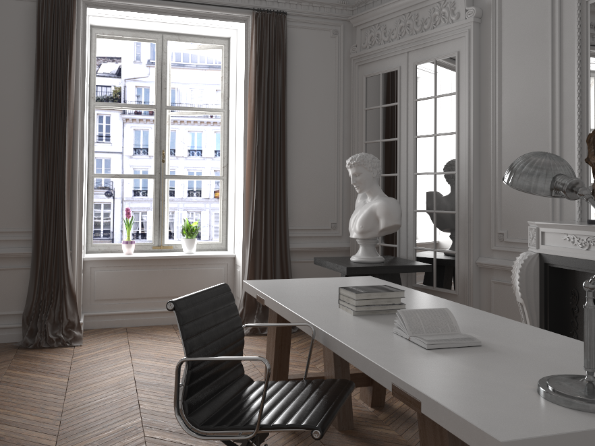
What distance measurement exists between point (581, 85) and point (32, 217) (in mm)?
4506

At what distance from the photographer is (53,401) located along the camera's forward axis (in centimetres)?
380

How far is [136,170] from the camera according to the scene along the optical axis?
29.4 feet

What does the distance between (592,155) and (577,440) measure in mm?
2643

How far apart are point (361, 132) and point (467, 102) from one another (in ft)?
4.50

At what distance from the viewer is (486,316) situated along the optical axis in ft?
9.19

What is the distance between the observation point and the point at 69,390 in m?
4.01

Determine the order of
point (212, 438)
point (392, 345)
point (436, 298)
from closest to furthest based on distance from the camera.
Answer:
point (212, 438) → point (392, 345) → point (436, 298)

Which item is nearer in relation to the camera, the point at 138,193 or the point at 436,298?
the point at 436,298

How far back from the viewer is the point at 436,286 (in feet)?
17.0

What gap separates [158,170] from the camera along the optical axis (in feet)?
20.4

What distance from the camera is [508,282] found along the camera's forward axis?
15.2 feet

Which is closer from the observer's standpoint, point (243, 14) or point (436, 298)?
point (436, 298)

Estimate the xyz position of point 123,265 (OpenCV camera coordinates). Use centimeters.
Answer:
(-170, 42, 587)

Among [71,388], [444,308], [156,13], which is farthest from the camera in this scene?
[156,13]

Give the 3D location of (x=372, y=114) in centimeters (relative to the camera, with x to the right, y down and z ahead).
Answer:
(74, -108, 583)

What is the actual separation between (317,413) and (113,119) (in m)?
7.59

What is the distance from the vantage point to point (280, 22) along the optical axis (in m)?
5.78

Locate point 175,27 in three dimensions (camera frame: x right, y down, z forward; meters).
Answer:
(-1.26, -2.01, 6.01)

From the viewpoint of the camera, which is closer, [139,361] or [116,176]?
[139,361]

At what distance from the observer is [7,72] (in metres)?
5.14

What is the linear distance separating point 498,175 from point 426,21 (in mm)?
1568

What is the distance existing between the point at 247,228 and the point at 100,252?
1.59 metres
